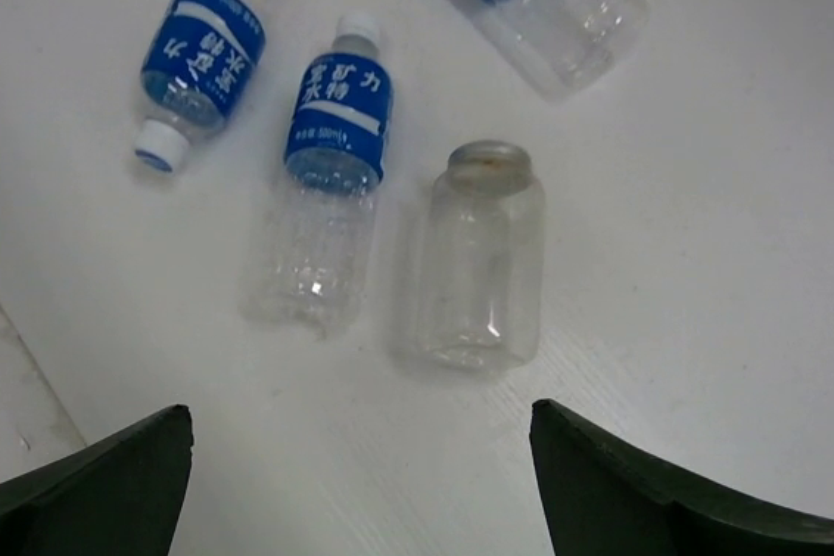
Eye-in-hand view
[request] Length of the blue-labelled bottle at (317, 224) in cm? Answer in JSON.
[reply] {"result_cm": 20.8}
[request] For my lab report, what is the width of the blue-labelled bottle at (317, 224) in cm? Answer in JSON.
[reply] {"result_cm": 6.1}
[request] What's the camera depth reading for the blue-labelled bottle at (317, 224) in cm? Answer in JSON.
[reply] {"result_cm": 39.5}
